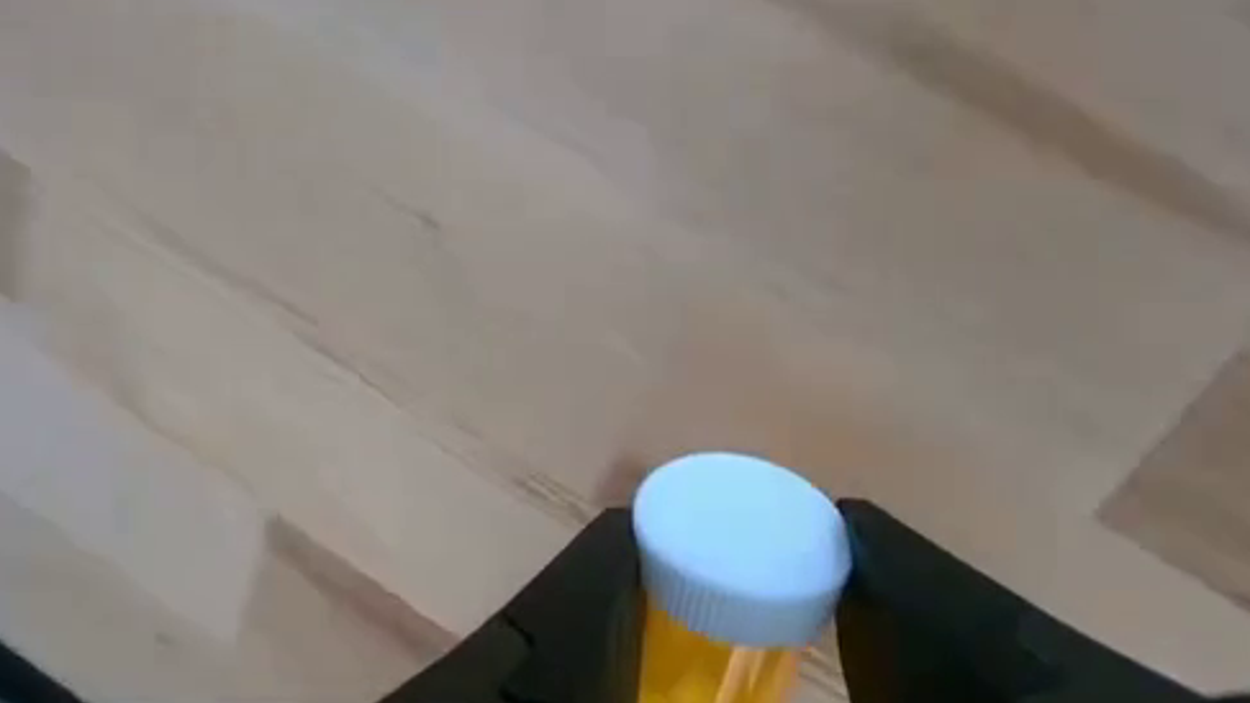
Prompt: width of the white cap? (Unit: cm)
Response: 2.4 cm

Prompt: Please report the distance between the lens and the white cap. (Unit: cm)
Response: 9.4 cm

